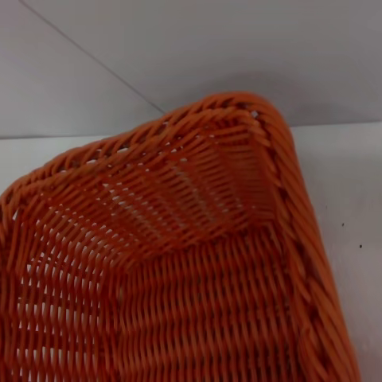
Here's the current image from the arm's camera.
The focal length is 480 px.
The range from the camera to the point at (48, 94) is 36.5 centimeters.
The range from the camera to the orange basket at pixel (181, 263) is 31.8 centimeters.
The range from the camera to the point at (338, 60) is 23.3 centimeters.
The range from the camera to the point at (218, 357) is 27.7 centimeters.
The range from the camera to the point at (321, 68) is 24.3 centimeters.
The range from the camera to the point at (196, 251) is 31.4 centimeters.
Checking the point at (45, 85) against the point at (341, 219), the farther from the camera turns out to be the point at (45, 85).
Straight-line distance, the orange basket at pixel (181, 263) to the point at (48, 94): 16.3 centimeters.
